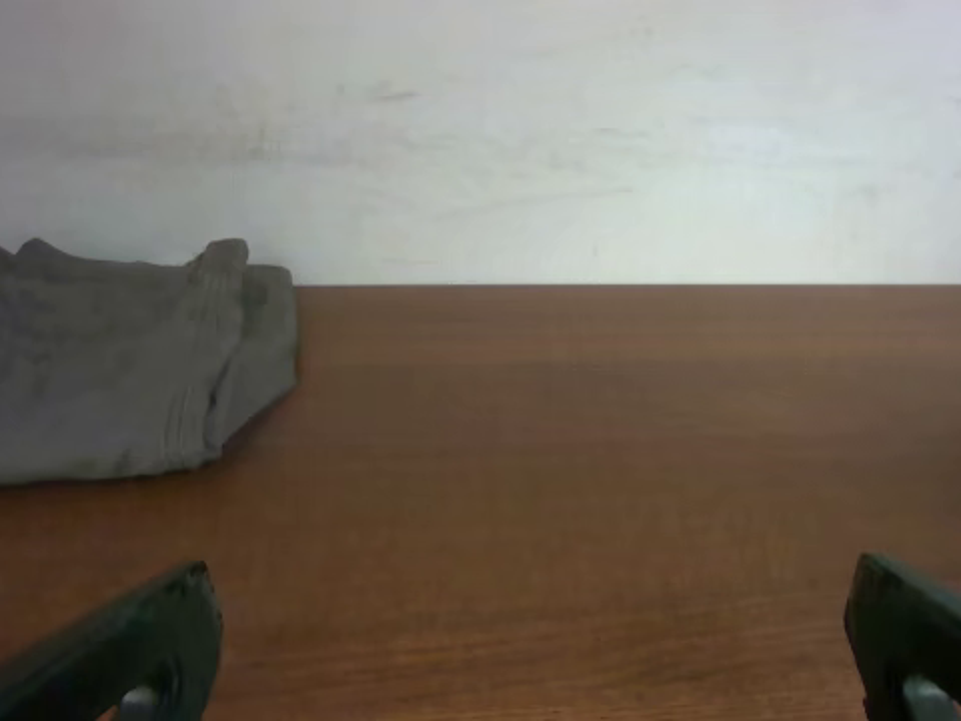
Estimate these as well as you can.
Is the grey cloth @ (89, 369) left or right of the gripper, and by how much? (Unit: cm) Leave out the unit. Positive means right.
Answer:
-29.0
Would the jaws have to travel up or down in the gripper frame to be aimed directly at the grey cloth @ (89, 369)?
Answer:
down
